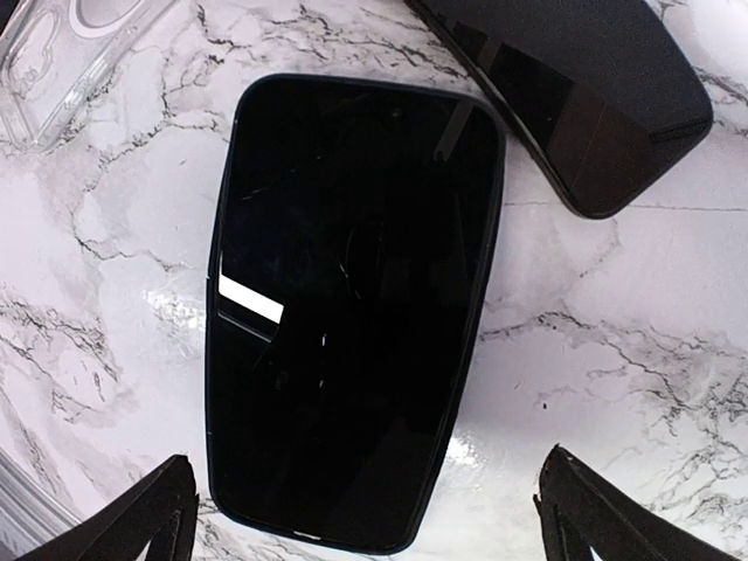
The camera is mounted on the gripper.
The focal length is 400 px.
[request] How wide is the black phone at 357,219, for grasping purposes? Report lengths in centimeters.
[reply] 7.5 centimeters or so.
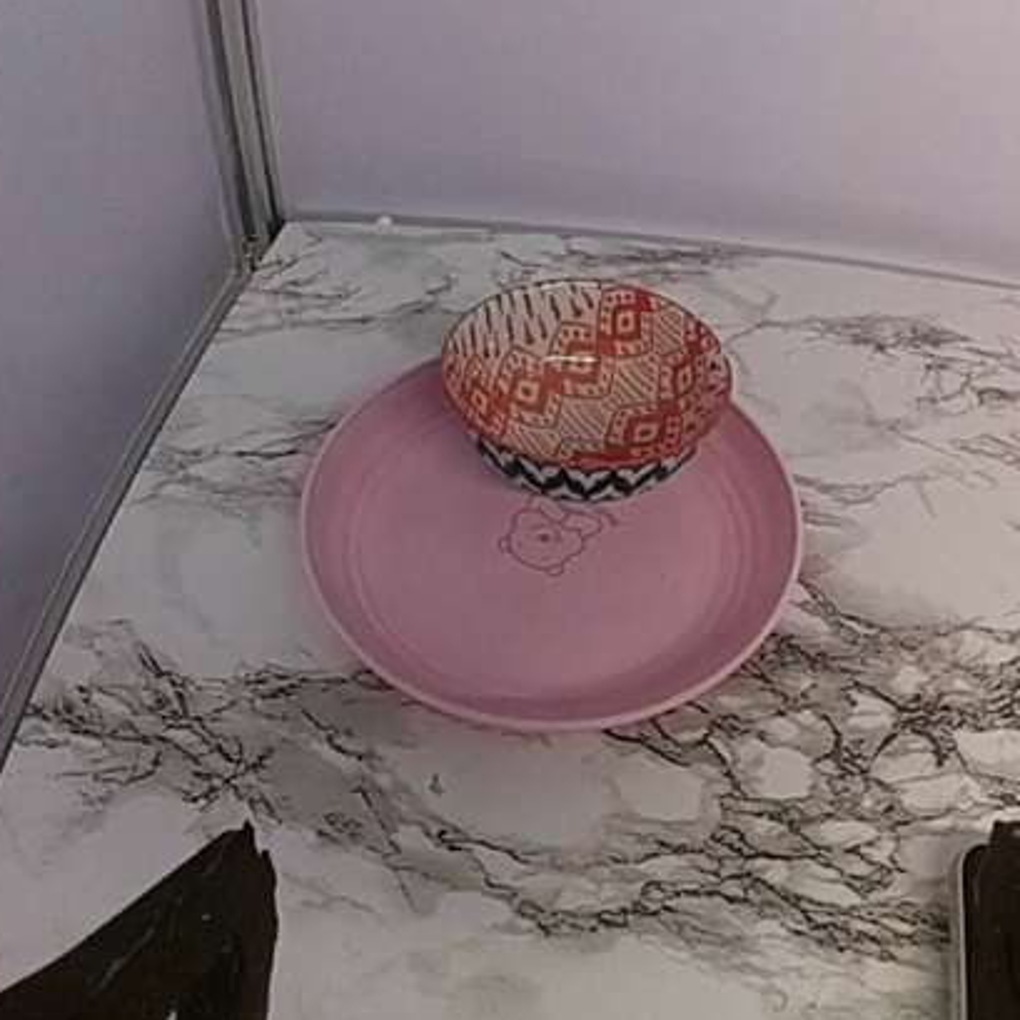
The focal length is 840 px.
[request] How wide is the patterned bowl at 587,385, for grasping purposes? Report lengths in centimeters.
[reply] 11.5 centimeters or so.
